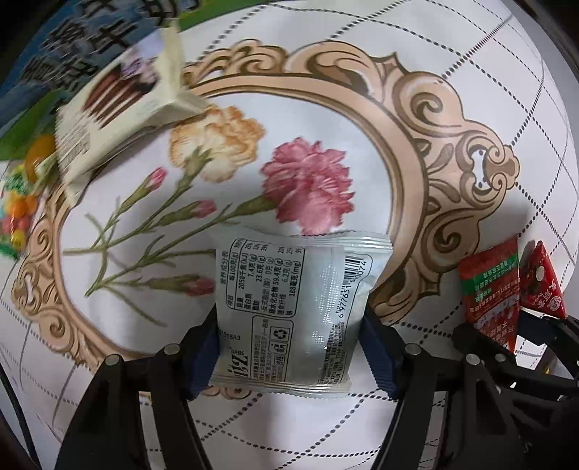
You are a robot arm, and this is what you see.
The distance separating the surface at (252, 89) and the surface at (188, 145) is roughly 4.5 cm.
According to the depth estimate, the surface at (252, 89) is 9.4 cm from the camera.
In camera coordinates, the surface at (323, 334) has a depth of 9.4 cm.
